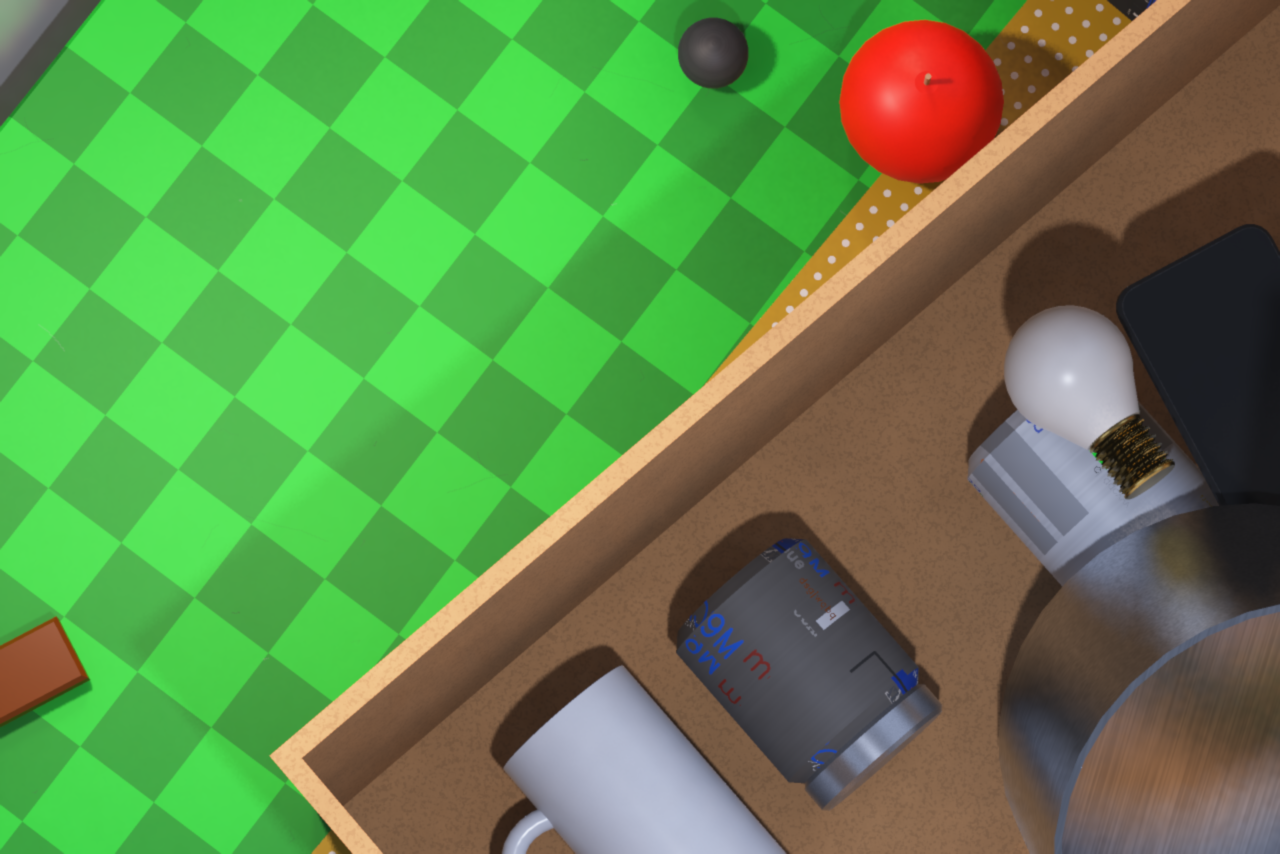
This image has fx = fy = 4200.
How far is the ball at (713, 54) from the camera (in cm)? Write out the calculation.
Real span ~ 3.0 cm
Edge pixels: (713, 18), (713, 88)
Apparent span = 88 - 18 = 70 px
Distance from the camera = focal length * real span / apparent span = 4200 * 3.0 / 70 = 180.0 cm
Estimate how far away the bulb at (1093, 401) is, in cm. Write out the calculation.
Real span ~ 4.3 cm
Edge pixels: (1036, 425), (1134, 385)
Apparent span = sqrt((1134 - 1036)**2 + (425 - 385)**2) = 106 px
Distance from the camera = focal length * real span / apparent span = 4200 * 4.3 / 106 = 170.4 cm
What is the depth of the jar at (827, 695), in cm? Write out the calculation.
Real span ~ 9.9 cm
Edge pixels: (727, 581), (886, 762)
Apparent span = sqrt((886 - 727)**2 + (762 - 581)**2) = 241 px
Distance from the camera = focal length * real span / apparent span = 4200 * 9.9 / 241 = 172.5 cm
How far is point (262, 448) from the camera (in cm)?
181.7
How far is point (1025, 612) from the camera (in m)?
1.80
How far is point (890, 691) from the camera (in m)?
1.73
